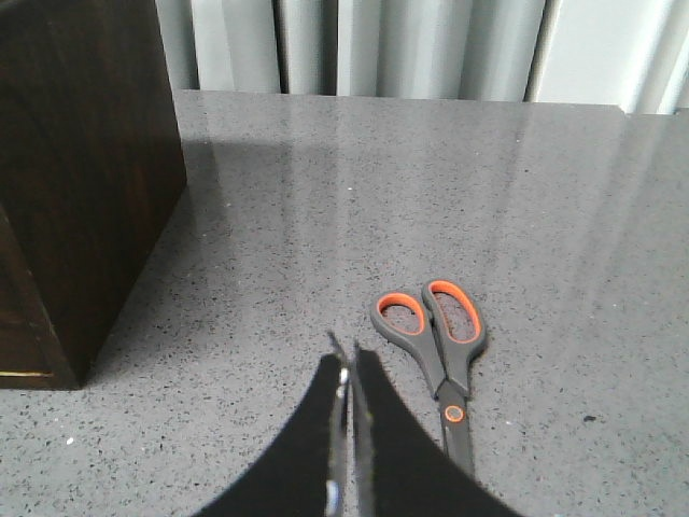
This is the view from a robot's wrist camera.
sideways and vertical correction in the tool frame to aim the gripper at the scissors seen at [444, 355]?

Go 6.4 centimeters to the right and 11.4 centimeters down.

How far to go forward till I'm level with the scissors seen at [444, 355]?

Approximately 19.5 centimeters.

